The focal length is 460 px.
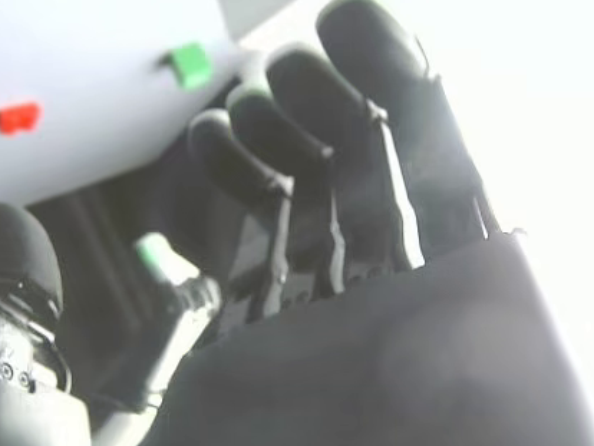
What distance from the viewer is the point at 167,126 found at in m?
0.64

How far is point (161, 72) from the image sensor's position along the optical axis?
18.01 inches

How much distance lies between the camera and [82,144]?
0.53m

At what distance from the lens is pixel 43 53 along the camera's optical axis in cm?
31.9

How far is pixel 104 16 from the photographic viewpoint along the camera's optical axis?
31.6 cm

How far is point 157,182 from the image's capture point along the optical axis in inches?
32.19

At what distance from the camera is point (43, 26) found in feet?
0.95

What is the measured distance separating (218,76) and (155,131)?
0.14 m

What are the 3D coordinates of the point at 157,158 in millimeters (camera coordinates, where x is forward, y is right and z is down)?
(796, -242, -112)

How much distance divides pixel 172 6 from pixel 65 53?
87mm

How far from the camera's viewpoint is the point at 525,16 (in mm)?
500

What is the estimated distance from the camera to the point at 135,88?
1.512ft

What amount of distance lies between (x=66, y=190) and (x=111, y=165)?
72mm

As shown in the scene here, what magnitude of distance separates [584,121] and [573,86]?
4.1 centimetres

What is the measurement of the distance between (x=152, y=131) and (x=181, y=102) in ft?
0.25

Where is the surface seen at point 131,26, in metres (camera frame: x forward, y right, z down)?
(0.348, -0.126, -0.149)

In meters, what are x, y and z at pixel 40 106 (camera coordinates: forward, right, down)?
(0.390, -0.219, -0.100)
